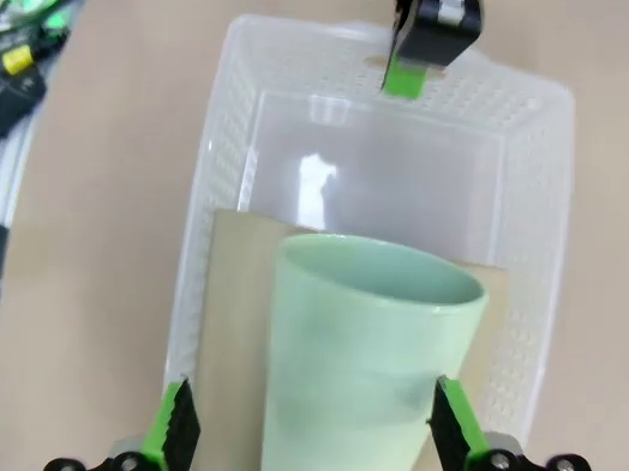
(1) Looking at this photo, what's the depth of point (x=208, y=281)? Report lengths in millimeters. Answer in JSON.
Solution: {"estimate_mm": 225}
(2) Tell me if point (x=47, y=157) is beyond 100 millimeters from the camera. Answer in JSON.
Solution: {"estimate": true}
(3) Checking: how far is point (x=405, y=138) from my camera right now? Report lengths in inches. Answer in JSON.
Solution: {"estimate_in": 12.7}
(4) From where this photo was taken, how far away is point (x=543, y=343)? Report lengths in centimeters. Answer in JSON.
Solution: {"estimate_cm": 21.9}
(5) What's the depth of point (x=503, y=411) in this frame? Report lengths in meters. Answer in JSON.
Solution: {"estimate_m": 0.238}
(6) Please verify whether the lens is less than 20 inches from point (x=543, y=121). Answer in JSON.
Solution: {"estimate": true}
